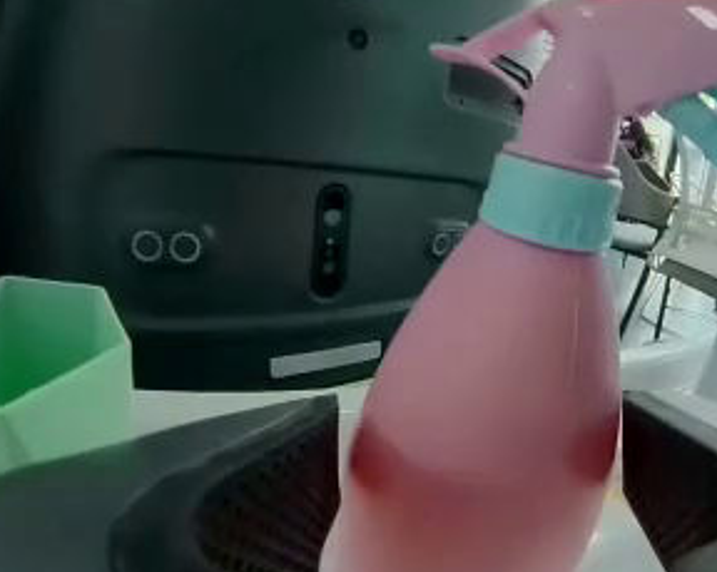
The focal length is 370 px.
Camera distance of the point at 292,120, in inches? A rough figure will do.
10 inches.
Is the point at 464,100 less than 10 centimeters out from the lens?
No.
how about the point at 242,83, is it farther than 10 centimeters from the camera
Yes.
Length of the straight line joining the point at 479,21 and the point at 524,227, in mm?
325 millimeters.
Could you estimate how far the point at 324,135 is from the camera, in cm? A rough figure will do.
27 centimeters.
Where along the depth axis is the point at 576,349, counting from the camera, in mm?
60 millimeters.
